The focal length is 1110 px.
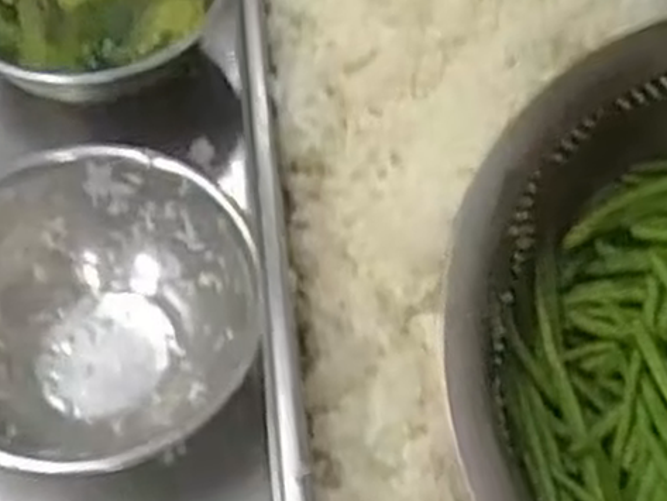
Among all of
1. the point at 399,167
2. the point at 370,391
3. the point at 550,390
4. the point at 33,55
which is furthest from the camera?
the point at 33,55

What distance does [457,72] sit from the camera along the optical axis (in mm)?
592

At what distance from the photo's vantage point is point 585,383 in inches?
18.24

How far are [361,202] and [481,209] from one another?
15.5cm

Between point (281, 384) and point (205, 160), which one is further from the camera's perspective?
point (205, 160)

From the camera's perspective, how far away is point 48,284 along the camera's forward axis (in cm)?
60.3

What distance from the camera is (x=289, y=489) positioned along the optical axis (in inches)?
18.28

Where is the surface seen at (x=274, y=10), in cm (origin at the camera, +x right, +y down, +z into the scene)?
(-3.4, -13.9, 64.2)

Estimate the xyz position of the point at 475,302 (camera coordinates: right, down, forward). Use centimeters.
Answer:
(5.2, 1.9, 40.5)

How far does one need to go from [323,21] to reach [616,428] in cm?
30.2

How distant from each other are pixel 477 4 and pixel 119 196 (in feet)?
0.725

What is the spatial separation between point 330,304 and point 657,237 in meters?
0.165

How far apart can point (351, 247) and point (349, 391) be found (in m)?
0.075

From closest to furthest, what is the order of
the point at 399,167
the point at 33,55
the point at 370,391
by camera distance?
the point at 370,391 < the point at 399,167 < the point at 33,55

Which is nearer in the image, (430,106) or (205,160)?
(430,106)

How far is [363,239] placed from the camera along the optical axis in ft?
1.850

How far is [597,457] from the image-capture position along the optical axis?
0.433m

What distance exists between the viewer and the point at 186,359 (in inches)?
23.41

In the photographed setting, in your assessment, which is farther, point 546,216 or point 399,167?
point 399,167

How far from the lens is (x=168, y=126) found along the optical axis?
0.709 meters

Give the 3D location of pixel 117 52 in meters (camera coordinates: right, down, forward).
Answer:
(-0.128, -0.118, 0.665)

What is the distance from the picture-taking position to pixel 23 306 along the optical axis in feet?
1.960

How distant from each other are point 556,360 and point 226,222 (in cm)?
19.7
